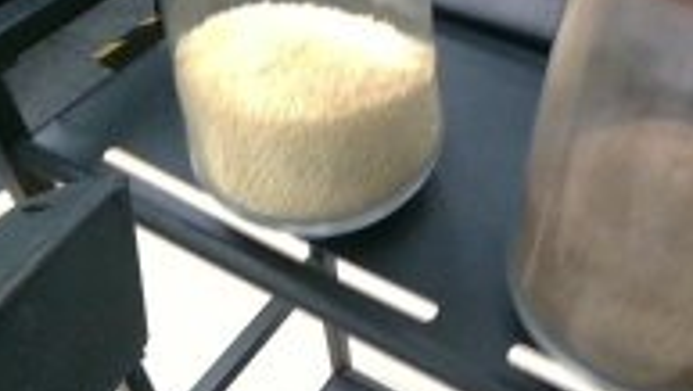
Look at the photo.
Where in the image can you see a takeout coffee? takeout coffee not found
Quick one: depth of point (375, 23) in cm? Round it. ~18 cm
What distance is point (274, 267) from the camera at in cm? Round it. ~20 cm
Do you see a yellow jar anywhere? Reply YES or NO. YES
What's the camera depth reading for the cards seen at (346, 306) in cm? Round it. can't see any cards
